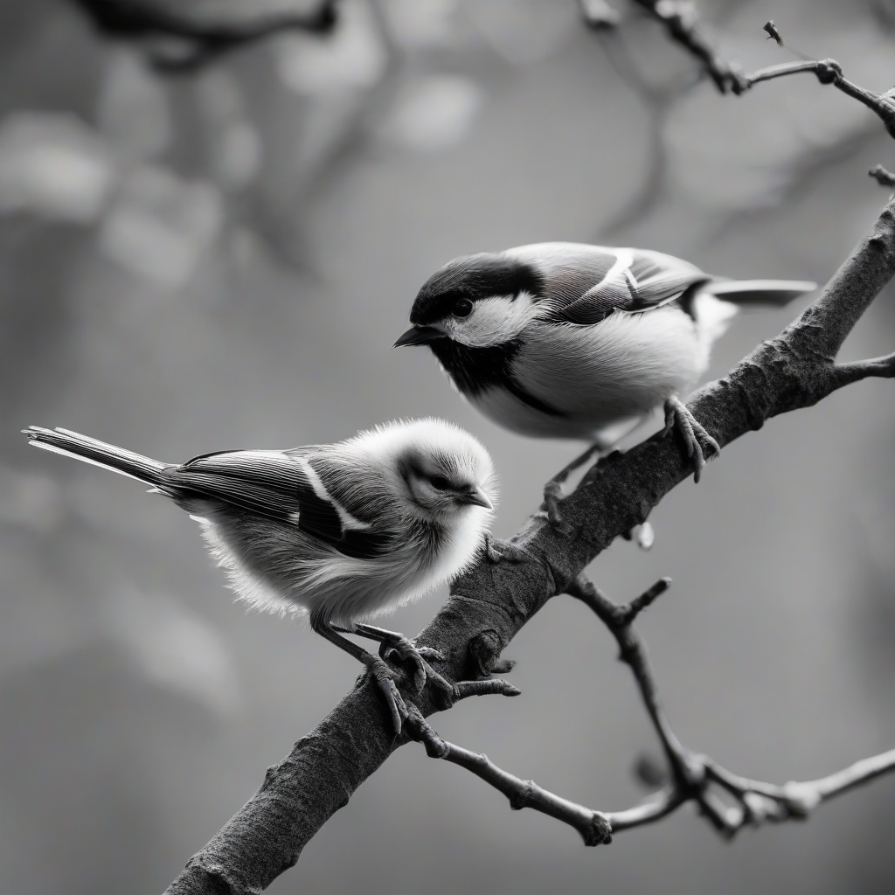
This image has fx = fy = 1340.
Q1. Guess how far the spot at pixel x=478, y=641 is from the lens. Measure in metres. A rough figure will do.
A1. 0.30 m

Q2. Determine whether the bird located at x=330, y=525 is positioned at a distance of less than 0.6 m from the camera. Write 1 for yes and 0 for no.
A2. 1

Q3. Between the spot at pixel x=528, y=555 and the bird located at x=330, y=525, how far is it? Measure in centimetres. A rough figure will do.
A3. 5 cm

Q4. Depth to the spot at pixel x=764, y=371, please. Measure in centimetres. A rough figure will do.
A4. 35 cm

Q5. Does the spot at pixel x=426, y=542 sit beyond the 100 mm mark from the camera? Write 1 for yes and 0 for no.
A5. 1

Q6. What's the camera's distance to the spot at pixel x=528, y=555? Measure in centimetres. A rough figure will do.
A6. 33 cm

